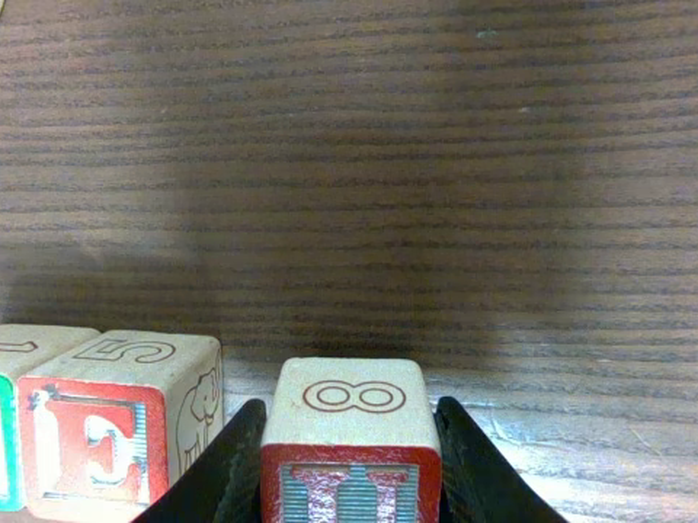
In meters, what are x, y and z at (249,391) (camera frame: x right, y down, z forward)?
(-0.024, 0.032, 0.115)

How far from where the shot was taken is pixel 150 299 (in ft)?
0.37

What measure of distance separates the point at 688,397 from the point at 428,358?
5.8 cm

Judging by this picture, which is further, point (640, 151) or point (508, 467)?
point (640, 151)

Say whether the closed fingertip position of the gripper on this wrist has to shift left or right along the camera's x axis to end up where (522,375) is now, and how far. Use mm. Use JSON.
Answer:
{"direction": "right", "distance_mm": 42}

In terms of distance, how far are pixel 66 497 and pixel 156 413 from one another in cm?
2.7

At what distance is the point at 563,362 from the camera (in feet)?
0.35

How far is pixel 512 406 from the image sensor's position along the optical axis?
109 millimetres

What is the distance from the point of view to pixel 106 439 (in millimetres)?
87

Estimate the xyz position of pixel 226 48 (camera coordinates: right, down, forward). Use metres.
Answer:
(-0.027, -0.047, 0.103)

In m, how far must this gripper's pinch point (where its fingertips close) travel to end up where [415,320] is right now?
0.03

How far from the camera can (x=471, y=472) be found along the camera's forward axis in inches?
2.63

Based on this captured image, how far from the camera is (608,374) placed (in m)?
0.11

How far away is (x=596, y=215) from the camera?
0.10m

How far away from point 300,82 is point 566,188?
2.43 inches

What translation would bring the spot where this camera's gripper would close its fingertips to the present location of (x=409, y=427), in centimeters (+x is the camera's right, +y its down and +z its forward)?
(1.3, -0.6, -1.7)

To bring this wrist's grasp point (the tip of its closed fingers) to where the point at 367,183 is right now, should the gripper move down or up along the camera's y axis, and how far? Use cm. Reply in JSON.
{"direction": "up", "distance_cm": 5.1}

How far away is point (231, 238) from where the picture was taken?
0.360 ft

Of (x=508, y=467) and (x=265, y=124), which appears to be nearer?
(x=508, y=467)

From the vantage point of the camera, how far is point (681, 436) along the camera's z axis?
0.11 m

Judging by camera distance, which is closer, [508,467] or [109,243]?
[508,467]

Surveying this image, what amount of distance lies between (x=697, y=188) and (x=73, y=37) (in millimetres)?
141

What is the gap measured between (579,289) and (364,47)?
0.231ft

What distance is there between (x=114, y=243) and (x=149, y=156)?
0.02 m

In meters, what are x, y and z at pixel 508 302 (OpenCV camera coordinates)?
(0.035, 0.009, 0.106)
